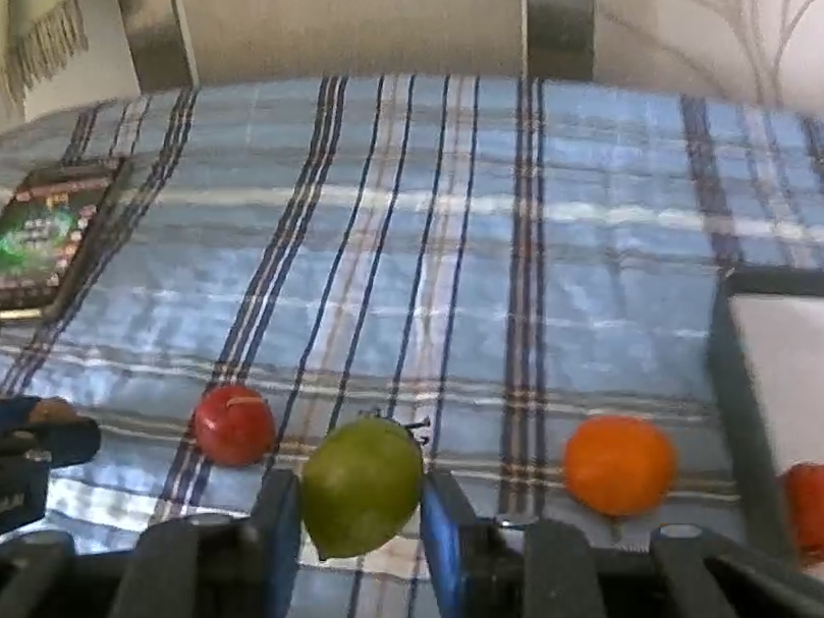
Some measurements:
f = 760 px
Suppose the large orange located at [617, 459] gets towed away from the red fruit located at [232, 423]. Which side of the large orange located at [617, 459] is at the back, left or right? Left.
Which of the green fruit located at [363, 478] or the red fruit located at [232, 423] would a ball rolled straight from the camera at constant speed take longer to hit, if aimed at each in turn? The red fruit.
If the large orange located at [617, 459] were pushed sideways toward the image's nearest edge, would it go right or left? Right.
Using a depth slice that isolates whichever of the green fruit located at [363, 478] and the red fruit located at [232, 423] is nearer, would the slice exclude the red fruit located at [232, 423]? Yes.
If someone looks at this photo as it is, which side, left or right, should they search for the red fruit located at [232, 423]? Left.
